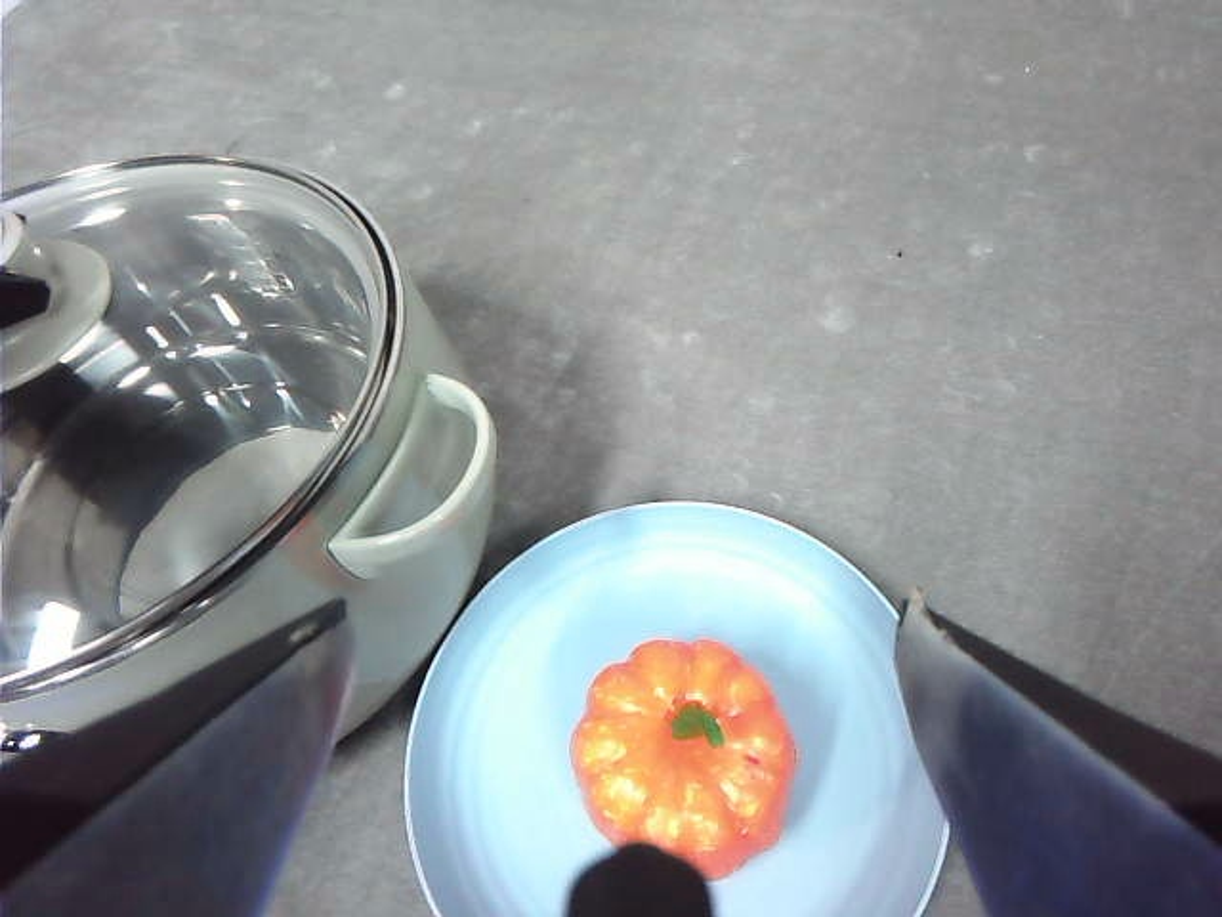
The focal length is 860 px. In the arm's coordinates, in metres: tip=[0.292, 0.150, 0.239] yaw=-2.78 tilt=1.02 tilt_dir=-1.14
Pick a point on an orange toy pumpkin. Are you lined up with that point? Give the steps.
Orange toy pumpkin: at (682, 767)
Where the gripper would land if lowered straight down: (683, 884)
Offset right in the image ~ 0.001 m
Offset up in the image ~ 0.029 m
Image right, in the arm's axes = (cos(yaw), sin(yaw)) = (cos(-2.78), sin(-2.78)) = (-0.935, -0.354)
Image up, in the arm's axes = (-sin(yaw), cos(yaw)) = (0.354, -0.935)
Move = offset right * image right + offset up * image up = 0.001 * (-0.935, -0.354) + 0.029 * (0.354, -0.935) = (0.009, -0.027) m
Target = tip + move = (0.292, 0.150) + (0.009, -0.027) = (0.301, 0.123) m
Length of the move = sqrt(0.009**2 + (-0.027)**2) = 0.028 m
Lined up (within 0.02 m)? 0.028 >= 0.02, so no
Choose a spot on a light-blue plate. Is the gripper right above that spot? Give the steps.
Light-blue plate: at (518, 690)
Where the gripper would land if lowered straight down: (683, 884)
Offset right in the image ~ -0.068 m
Offset up in the image ~ 0.078 m
Image right, in the arm's axes = (cos(yaw), sin(yaw)) = (cos(-2.78), sin(-2.78)) = (-0.935, -0.354)
Image up, in the arm's axes = (-sin(yaw), cos(yaw)) = (0.354, -0.935)
Move = offset right * image right + offset up * image up = -0.068 * (-0.935, -0.354) + 0.078 * (0.354, -0.935) = (0.091, -0.049) m
Target = tip + move = (0.292, 0.150) + (0.091, -0.049) = (0.383, 0.101) m
Length of the move = sqrt(0.091**2 + (-0.049)**2) = 0.103 m
Lined up (within 0.02 m)? 0.103 >= 0.02, so no
